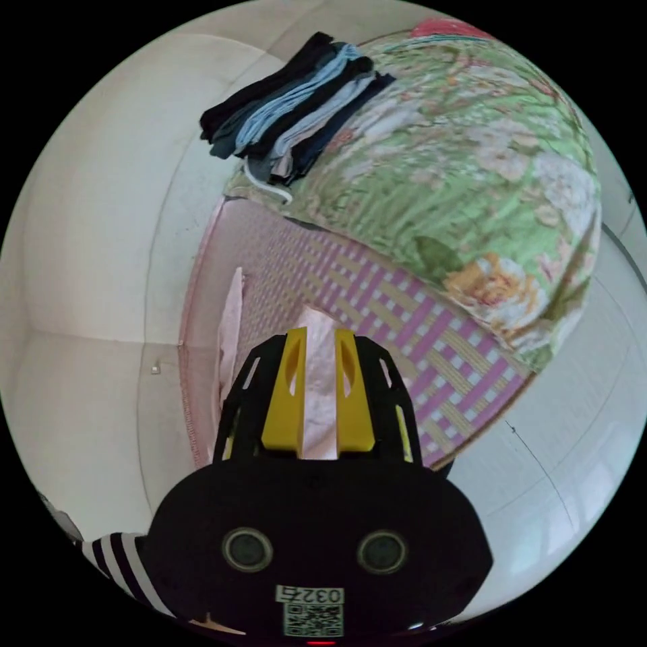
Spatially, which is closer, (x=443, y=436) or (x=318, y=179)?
(x=443, y=436)

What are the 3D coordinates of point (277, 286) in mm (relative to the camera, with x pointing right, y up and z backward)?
(-118, 115, -462)

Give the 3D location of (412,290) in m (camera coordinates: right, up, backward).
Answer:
(0.111, 0.053, -0.224)

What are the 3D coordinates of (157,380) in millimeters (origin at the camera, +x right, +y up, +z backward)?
(-1798, -512, -1548)

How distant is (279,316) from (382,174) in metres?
0.347

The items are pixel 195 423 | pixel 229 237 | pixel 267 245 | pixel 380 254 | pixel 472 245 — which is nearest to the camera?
pixel 472 245

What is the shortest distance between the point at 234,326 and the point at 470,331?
0.650 metres

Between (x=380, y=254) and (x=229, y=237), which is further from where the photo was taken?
(x=229, y=237)

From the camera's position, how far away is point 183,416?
146.4cm

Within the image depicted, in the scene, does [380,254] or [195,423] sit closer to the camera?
[380,254]

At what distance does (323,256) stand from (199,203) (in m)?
1.630

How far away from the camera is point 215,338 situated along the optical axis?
0.872 metres

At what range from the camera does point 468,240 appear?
0.440ft

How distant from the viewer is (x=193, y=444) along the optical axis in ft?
4.285

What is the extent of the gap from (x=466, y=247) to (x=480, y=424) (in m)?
0.185

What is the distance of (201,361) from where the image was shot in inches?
43.75

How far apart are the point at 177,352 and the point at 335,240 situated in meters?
2.382

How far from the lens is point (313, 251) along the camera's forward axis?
37.4 cm

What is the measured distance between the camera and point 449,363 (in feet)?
0.609

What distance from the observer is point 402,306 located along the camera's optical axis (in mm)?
232

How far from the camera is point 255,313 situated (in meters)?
0.536

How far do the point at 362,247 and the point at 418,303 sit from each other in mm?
133

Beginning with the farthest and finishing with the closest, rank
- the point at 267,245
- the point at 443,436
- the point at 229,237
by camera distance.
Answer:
1. the point at 229,237
2. the point at 267,245
3. the point at 443,436
